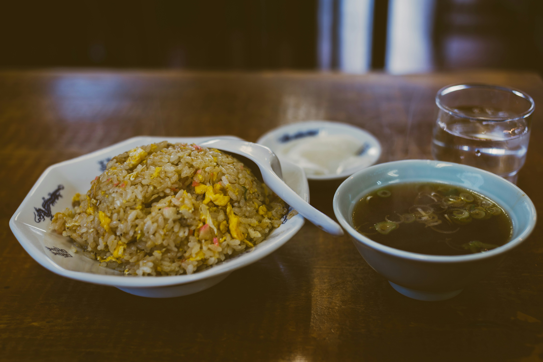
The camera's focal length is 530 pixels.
Looking through the camera, the sliced green onion in soup located at [478, 246] is about 32.1 cm away.
Measured point to point, the drinking glass located at [483, 128] and the sliced green onion in soup located at [478, 246] are 15.7 cm apart.
Of the two, the drinking glass and the ceramic soup spoon, the farther is the drinking glass.
Point [381, 225] is at a depth of 34.3 cm.
